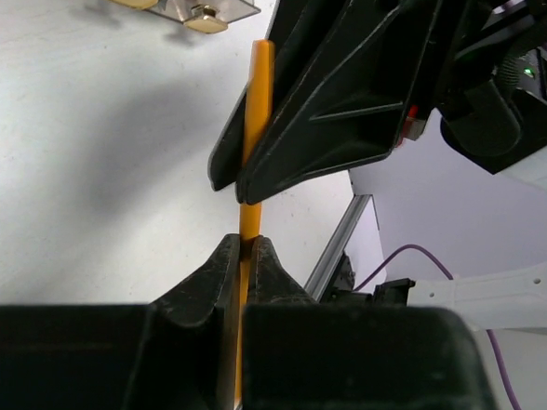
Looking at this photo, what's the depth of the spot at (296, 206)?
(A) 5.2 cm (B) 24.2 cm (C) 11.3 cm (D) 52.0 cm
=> D
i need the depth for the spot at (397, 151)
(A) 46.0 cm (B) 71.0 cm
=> B
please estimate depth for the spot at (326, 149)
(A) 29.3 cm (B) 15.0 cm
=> B
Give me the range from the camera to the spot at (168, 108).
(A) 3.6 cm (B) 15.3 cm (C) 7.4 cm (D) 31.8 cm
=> D
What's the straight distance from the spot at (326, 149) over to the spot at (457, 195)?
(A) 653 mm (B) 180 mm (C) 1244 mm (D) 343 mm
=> A
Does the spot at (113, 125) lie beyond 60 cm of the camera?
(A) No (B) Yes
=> A
